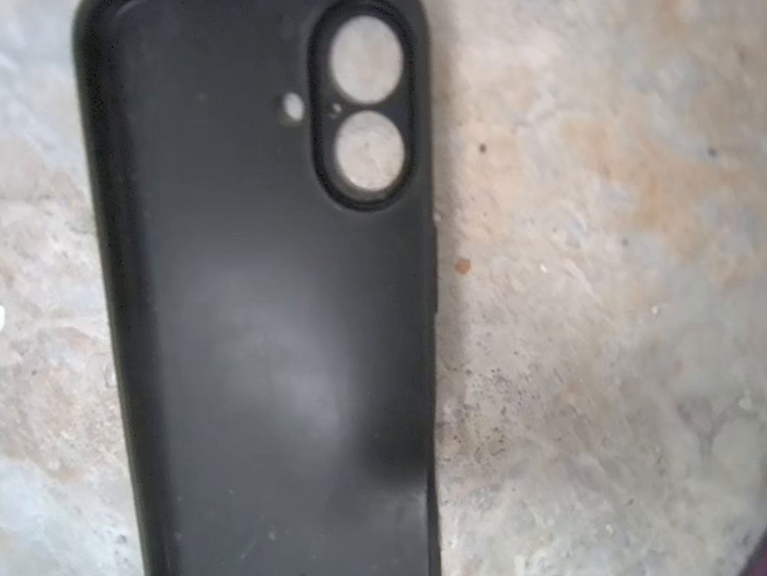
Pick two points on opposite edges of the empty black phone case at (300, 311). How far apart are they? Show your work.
Actual span: about 7.9 cm
Opposite edges: (110, 324), (436, 302)
Span in pixels = sqrt((436 - 110)^2 + (324 - 302)^2) = 327 px
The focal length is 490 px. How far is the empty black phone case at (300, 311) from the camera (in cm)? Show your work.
Distance from the camera = focal length * actual span / span in pixels = 490 * 7.9 / 327 = 11.8 cm
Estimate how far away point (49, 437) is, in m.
0.13
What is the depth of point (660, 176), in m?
0.11
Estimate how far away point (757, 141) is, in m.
0.11
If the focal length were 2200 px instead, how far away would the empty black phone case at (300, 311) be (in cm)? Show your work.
Distance from the camera = focal length * actual span / span in pixels = 2200 * 7.9 / 327 = 53.1 cm
